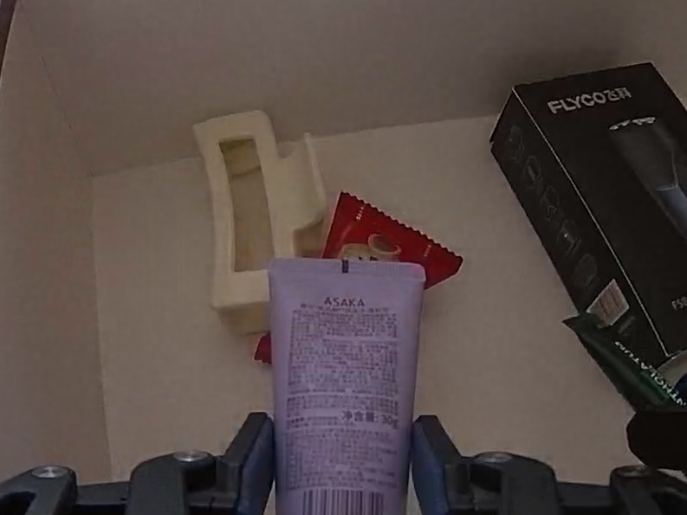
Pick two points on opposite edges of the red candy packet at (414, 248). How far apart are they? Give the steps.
Actual size: about 4.9 cm
Edges: (331, 223), (461, 262)
Apparent size = sqrt((461 - 331)^2 + (262 - 223)^2) = 136 px
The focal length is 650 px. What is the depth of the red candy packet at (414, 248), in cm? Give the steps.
Depth = focal length * actual size / apparent size = 650 * 4.9 / 136 = 23.4 cm
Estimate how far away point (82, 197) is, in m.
0.24
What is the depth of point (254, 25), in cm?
21.7
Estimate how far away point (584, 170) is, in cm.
23.4
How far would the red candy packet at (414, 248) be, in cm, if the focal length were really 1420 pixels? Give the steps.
Depth = focal length * actual size / apparent size = 1420 * 4.9 / 136 = 51.2 cm
